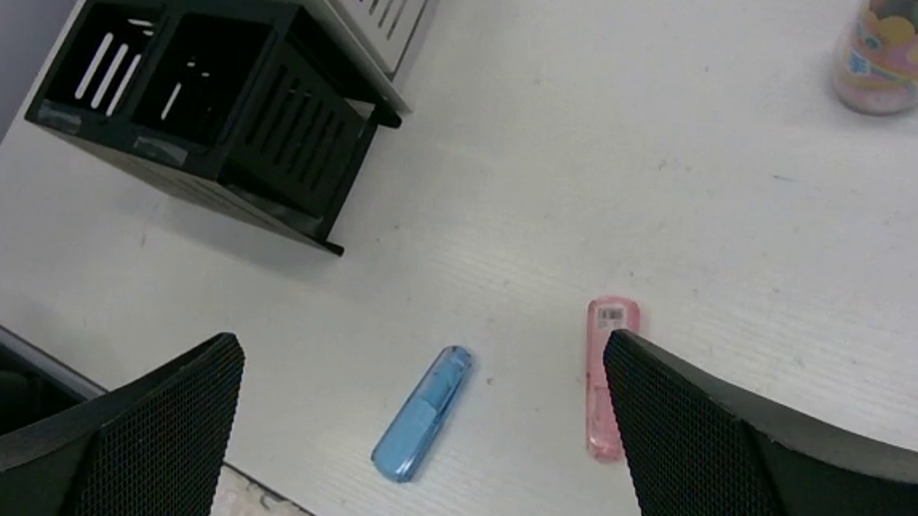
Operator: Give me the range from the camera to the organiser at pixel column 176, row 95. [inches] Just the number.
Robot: 15
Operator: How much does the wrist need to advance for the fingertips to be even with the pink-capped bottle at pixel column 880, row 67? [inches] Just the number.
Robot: 7
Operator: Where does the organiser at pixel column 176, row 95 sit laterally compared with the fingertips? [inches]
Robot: left 6
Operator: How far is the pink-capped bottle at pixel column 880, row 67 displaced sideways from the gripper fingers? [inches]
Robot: right 8
